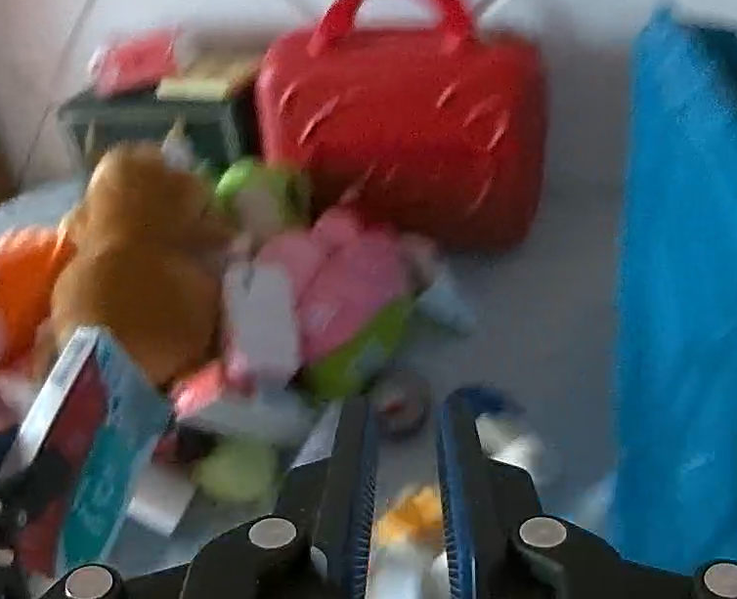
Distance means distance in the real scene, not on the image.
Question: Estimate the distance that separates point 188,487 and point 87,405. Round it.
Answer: 8 inches

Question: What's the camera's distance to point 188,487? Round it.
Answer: 16 inches

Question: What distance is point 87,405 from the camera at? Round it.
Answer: 9 inches

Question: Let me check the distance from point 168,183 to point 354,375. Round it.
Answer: 8 inches

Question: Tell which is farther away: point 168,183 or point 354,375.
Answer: Point 354,375

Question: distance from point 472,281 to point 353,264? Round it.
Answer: 6 inches

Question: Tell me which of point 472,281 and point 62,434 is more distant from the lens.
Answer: Point 472,281

